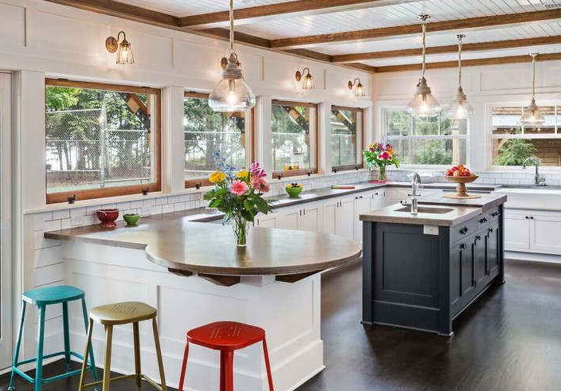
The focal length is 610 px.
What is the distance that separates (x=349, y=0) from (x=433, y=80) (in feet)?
14.7

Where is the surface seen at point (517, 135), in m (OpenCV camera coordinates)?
(3.26, -0.82, 8.44)

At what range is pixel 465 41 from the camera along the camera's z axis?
7041 mm

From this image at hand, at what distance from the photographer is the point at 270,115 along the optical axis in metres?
6.83

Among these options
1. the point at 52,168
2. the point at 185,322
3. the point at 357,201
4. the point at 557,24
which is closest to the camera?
the point at 185,322

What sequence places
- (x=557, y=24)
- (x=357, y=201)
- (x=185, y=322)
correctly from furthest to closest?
(x=357, y=201) → (x=557, y=24) → (x=185, y=322)

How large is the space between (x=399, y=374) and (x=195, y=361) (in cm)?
135

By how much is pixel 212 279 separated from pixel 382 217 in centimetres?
209

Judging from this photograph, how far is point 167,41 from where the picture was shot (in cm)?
532

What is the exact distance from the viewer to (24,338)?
166 inches

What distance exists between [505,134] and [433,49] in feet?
6.24

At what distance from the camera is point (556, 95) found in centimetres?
807

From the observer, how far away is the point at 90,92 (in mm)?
4832

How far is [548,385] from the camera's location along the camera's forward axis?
12.7ft

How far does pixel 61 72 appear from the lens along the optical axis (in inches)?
173

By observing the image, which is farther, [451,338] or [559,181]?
[559,181]

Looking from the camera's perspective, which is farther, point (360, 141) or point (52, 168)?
point (360, 141)

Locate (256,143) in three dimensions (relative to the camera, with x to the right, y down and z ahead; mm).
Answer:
(-268, -571, 6751)

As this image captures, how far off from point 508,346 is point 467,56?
4.70 metres

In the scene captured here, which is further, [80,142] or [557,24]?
[557,24]

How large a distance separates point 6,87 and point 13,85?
57 millimetres

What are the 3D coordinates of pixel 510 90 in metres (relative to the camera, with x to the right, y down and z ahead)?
(3.13, -1.43, 8.35)

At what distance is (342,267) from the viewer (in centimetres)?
743
